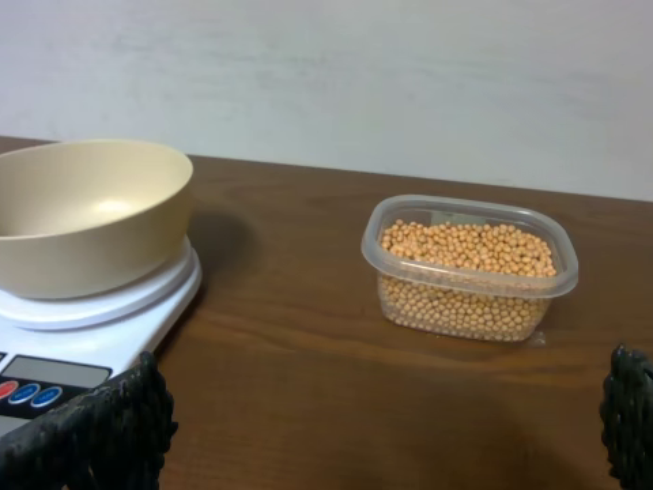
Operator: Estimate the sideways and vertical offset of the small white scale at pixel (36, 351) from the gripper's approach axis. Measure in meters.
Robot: 0.229 meters left, then 0.116 meters down.
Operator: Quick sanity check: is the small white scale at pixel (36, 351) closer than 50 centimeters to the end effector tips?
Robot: Yes.
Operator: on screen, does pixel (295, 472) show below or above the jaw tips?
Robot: Below.
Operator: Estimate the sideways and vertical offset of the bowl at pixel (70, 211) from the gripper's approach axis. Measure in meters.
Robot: 0.271 meters left, then 0.063 meters down.
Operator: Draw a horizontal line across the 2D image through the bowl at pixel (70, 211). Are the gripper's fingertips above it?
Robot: No.
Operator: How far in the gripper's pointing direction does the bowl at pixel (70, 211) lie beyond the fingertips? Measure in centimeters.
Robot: 28.5 centimeters.
